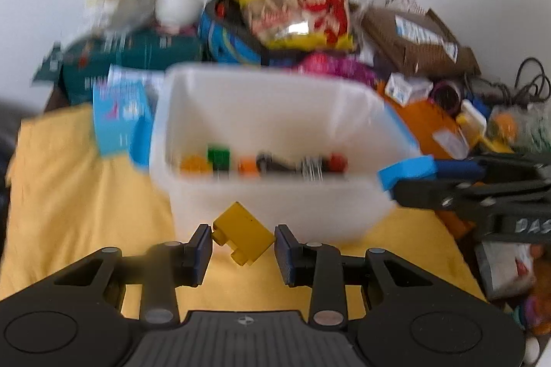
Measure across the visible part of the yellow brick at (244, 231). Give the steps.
True size ≈ 2.0 cm
Endpoints: (230, 246), (256, 219)
Size in the image = √((256 − 230)² + (246 − 219)²) = 37 px
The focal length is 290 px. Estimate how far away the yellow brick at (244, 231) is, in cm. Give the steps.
Distance from the camera = focal length × true size ÷ size in the image = 290 × 2.0 ÷ 37 = 15.7 cm
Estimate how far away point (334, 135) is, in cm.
41.5
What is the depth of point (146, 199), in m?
0.339
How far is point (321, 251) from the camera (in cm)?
9.9
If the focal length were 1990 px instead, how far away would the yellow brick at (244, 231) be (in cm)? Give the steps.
Distance from the camera = focal length × true size ÷ size in the image = 1990 × 2.0 ÷ 37 = 107.6 cm
